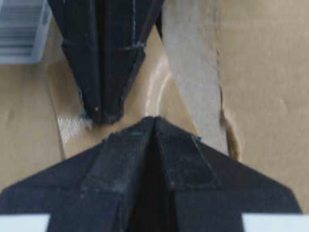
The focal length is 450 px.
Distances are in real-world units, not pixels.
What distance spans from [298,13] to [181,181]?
125 millimetres

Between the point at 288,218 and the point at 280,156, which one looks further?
the point at 280,156

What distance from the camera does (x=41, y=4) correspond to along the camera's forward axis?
197mm

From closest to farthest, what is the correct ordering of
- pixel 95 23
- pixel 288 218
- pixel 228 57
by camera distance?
pixel 288 218 < pixel 95 23 < pixel 228 57

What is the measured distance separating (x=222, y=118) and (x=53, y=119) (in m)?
0.06

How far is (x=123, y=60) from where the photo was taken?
0.468 feet

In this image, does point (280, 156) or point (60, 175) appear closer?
point (60, 175)

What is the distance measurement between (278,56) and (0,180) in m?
0.11

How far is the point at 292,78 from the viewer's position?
0.552ft

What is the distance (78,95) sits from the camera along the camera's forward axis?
0.17m

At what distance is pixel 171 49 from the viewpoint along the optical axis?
7.00 inches

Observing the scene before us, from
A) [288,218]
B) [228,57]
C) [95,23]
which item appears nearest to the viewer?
[288,218]

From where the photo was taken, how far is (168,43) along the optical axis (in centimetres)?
17.9

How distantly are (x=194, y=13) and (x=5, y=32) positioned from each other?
0.08m

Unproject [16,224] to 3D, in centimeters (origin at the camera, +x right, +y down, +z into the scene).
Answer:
(-2.1, 1.6, 6.8)

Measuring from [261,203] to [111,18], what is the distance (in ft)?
0.27

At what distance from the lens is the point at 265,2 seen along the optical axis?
18.7 cm

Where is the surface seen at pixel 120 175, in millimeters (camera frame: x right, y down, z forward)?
(-7, 11, 87)

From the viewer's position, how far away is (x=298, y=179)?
14.9 centimetres

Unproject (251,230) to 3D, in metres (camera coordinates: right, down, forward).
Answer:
(0.014, 0.017, 0.068)

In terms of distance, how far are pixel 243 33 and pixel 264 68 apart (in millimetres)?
18

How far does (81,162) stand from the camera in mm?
95
